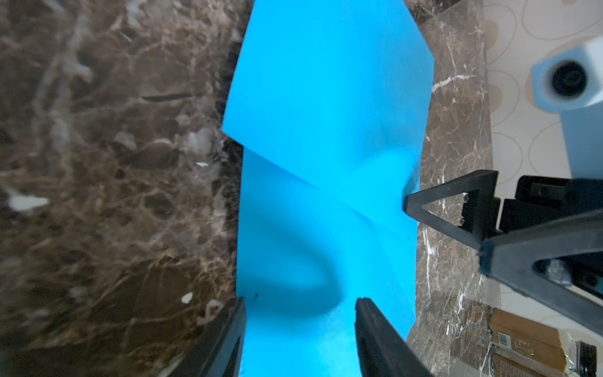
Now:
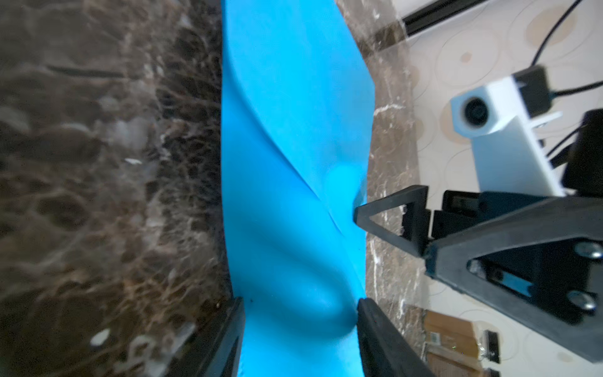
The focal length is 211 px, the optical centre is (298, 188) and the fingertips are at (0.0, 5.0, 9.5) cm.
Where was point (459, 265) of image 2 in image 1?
[522, 266]
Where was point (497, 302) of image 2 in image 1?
[573, 311]
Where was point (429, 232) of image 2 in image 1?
[497, 224]
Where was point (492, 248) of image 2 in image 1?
[571, 250]
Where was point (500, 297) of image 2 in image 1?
[578, 305]
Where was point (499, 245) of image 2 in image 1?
[580, 247]
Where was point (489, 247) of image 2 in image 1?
[566, 248]
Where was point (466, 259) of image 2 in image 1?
[532, 259]
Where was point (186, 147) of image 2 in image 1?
[239, 149]
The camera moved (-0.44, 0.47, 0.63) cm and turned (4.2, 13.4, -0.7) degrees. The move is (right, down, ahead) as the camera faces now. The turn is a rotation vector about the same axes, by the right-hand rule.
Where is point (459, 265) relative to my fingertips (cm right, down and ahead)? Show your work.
Match in image 1: (522, 266)
Lens distortion: small
Corrected for the turn = (522, 266) rotated by (-4.2, -13.4, 0.7) degrees = (440, 270)
Parallax in x = 440 − 459 = -19 px
Pixels from centre = 440 − 298 = 142 px
Depth = (focal length × move right − pixels from centre × move ahead) / parallax = (211 × (-0.44) − 142 × 0.63) / (-19) = (-92.84 − 89.46) / (-19) = -182.3 / (-19) = 9.6 cm
Right of the camera ≈ 7.3 cm
Down from the camera ≈ 3.3 cm
From the fingertips = (right, down, depth) − fingertips = (7.3, 3.3, 9.6) − (0.0, 5.0, 9.5) = (7.3, -1.7, 0.1) cm
Between the fingers? no
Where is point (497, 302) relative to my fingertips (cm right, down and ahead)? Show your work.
Match in image 1: (573, 311)
Lens distortion: small
Corrected for the turn = (573, 311) rotated by (-4.2, -13.4, 0.7) degrees = (476, 305)
Parallax in x = 476 − 497 = -21 px
Pixels from centre = 476 − 298 = 178 px
Depth = (focal length × move right − pixels from centre × move ahead) / parallax = (211 × (-0.44) − 178 × 0.63) / (-21) = (-92.84 − 112.14) / (-21) = -204.98 / (-21) = 9.8 cm
Right of the camera ≈ 9.2 cm
Down from the camera ≈ 4.9 cm
From the fingertips = (right, down, depth) − fingertips = (9.2, 4.9, 9.8) − (0.0, 5.0, 9.5) = (9.2, -0.1, 0.3) cm
Between the fingers? no
